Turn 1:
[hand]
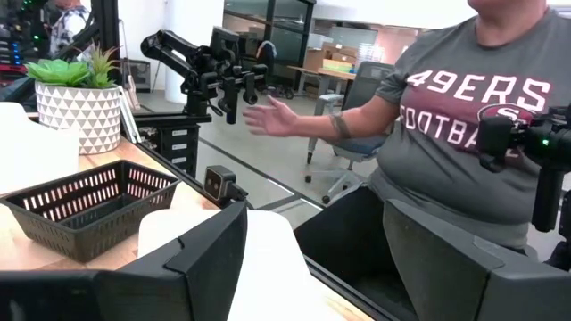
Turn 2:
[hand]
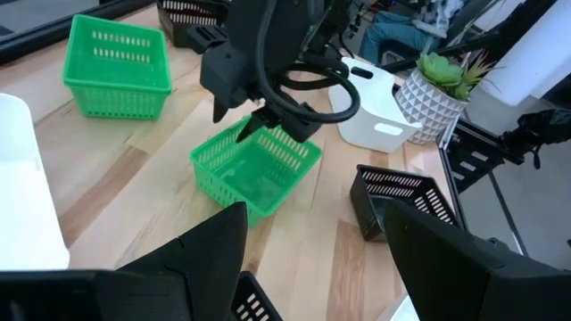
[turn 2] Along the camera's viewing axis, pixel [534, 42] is three hundred forty centimetres out.
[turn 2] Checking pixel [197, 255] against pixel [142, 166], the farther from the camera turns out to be pixel [142, 166].
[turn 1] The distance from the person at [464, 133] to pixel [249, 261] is forty-one centimetres.
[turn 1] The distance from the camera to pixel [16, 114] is fifty-two centimetres.
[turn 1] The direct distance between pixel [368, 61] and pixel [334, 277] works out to two hundred forty centimetres.
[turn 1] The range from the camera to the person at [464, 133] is forty-seven centimetres.
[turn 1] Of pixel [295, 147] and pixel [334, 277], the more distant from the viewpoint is pixel [295, 147].
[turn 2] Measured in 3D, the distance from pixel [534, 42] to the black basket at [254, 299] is four hundred sixty centimetres.
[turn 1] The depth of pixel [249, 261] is twenty-seven centimetres.
